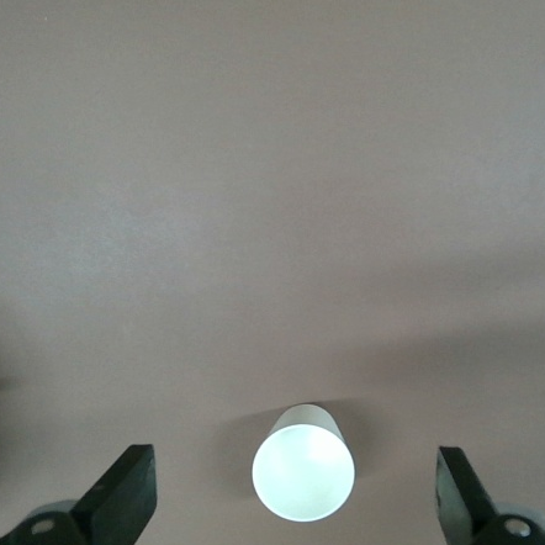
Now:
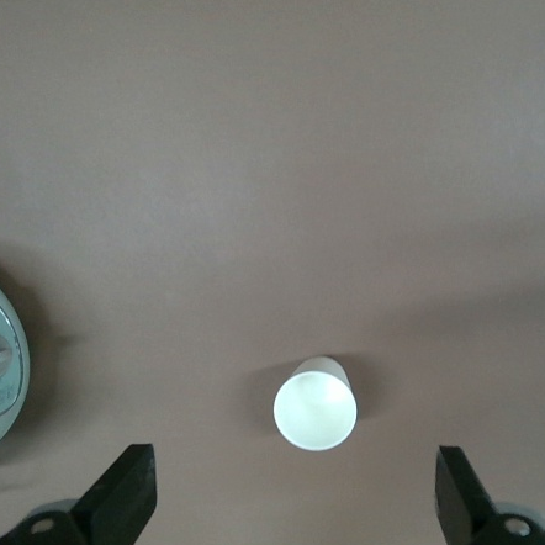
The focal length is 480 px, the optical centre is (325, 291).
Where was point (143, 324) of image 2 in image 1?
[94, 365]
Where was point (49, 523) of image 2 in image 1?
on the gripper
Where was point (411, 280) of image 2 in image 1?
[412, 315]
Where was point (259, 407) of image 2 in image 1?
[234, 465]
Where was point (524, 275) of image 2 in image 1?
[538, 310]
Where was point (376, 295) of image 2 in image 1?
[373, 331]
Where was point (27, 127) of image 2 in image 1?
out of view
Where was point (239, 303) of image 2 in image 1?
[212, 340]
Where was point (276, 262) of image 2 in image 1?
[257, 291]
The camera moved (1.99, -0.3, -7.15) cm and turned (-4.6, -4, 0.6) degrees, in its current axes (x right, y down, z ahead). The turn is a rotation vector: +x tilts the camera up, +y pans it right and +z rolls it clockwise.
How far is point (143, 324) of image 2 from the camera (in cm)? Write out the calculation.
Same point in image 1: (94, 365)
Lens distortion: small
Corrected for the turn = (94, 365) rotated by (4.6, 4, -0.6) degrees = (136, 326)
Disparity in x = 136 - 143 = -7 px, too small to triangulate
Depth ~ 51.7 cm
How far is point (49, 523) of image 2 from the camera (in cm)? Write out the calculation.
Same point in image 1: it moves with the camera, so can't triangulate
Depth ~ 10.6 cm
